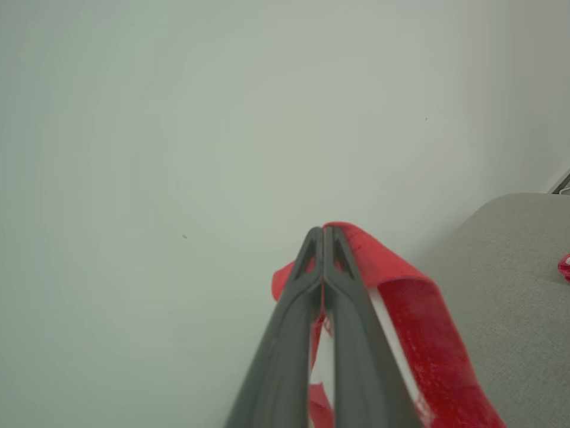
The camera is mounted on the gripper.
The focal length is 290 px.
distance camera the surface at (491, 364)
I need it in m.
0.294 metres
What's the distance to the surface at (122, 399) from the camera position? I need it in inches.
18.1 inches
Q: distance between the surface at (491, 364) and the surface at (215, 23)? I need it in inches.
22.9 inches
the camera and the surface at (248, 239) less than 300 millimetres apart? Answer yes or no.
No
